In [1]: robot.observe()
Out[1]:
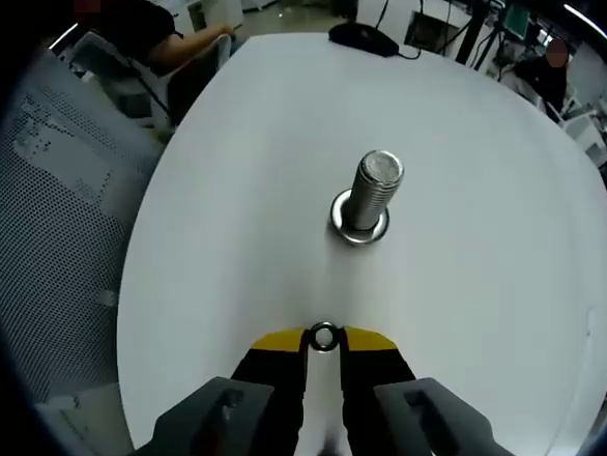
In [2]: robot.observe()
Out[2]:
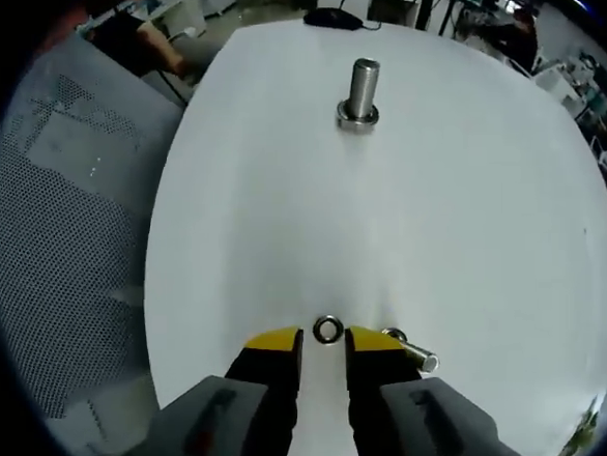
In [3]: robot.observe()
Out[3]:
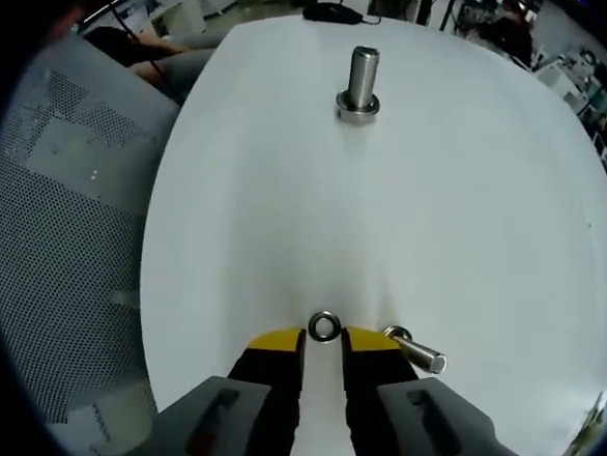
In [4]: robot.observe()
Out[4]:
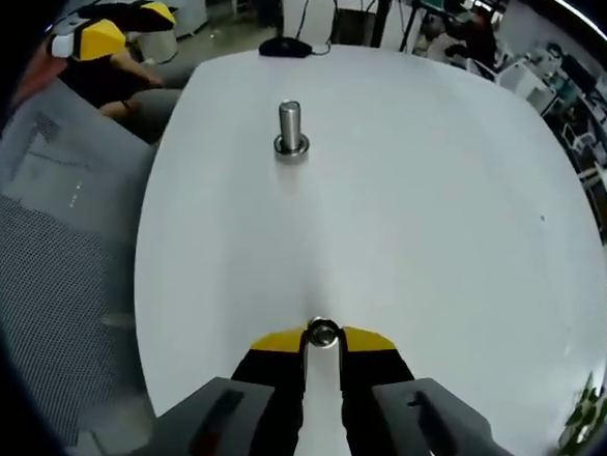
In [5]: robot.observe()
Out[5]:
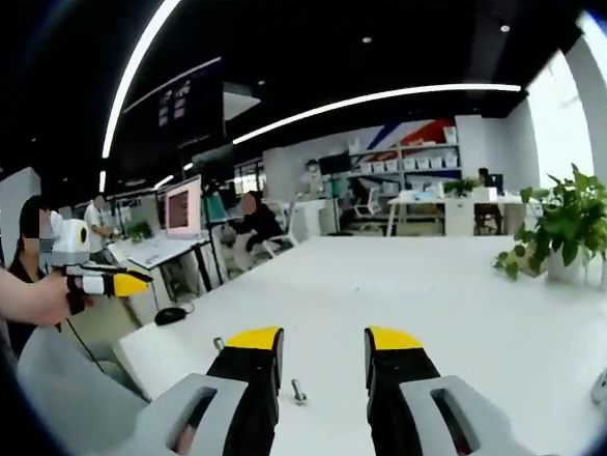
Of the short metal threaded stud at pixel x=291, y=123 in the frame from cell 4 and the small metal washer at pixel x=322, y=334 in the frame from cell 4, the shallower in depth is the small metal washer.
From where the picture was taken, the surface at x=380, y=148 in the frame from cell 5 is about 501.5 centimetres away.
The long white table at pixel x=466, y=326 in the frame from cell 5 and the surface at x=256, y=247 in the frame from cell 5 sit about 226.3 centimetres from each other.
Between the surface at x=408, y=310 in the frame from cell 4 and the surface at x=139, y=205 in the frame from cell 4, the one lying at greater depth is the surface at x=139, y=205 in the frame from cell 4.
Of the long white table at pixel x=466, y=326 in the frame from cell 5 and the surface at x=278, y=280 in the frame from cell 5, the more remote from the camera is the surface at x=278, y=280 in the frame from cell 5.
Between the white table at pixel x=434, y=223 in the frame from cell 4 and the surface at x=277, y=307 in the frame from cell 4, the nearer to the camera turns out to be the surface at x=277, y=307 in the frame from cell 4.
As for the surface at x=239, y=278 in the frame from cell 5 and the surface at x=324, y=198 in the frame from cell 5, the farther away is the surface at x=324, y=198 in the frame from cell 5.
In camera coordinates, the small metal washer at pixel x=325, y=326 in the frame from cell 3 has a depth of 12.3 centimetres.
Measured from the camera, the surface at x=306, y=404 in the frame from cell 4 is 13.9 centimetres away.
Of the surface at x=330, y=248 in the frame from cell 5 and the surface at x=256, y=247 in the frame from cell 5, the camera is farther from the surface at x=256, y=247 in the frame from cell 5.
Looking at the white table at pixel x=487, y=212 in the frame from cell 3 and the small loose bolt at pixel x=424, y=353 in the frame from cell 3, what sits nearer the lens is the small loose bolt.
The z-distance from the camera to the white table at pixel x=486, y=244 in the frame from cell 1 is 13.5 centimetres.
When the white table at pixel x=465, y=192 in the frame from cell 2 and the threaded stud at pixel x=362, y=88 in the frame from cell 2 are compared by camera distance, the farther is the white table.
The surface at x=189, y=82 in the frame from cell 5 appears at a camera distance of 63.2 centimetres.
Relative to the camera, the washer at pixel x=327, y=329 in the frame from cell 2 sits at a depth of 13.0 centimetres.
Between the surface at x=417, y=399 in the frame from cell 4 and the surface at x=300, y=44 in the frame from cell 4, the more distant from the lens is the surface at x=300, y=44 in the frame from cell 4.
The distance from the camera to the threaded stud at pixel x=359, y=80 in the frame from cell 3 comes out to 12.9 centimetres.
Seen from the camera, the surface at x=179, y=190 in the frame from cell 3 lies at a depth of 16.2 centimetres.
